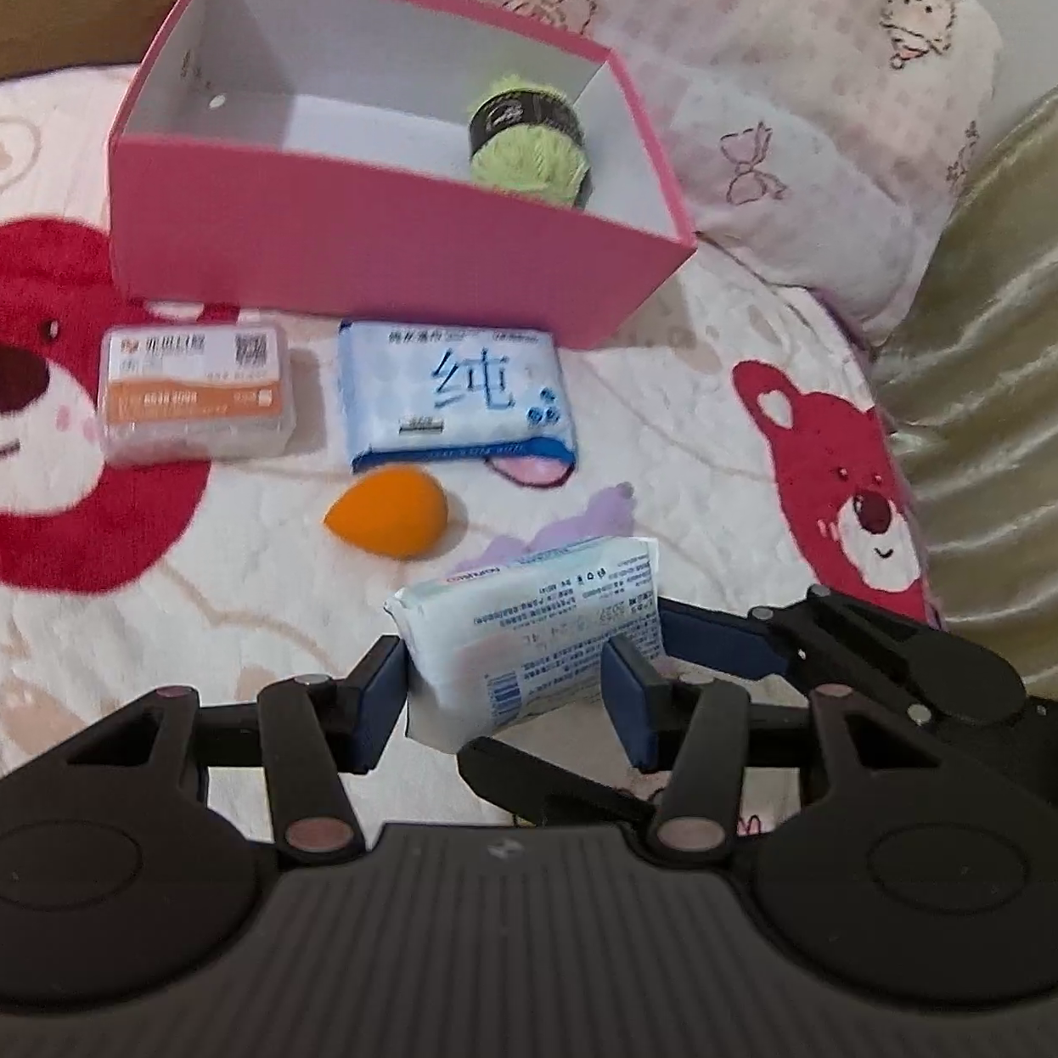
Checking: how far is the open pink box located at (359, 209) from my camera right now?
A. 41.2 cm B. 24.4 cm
B.
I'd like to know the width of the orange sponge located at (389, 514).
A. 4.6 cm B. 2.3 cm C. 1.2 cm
A.
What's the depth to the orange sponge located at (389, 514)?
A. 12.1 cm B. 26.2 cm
B.
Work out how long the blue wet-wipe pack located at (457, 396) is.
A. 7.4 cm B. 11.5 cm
B.
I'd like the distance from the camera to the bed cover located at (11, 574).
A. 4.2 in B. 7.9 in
B.
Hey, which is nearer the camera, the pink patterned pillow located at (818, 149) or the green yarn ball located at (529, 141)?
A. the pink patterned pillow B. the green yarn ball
B.
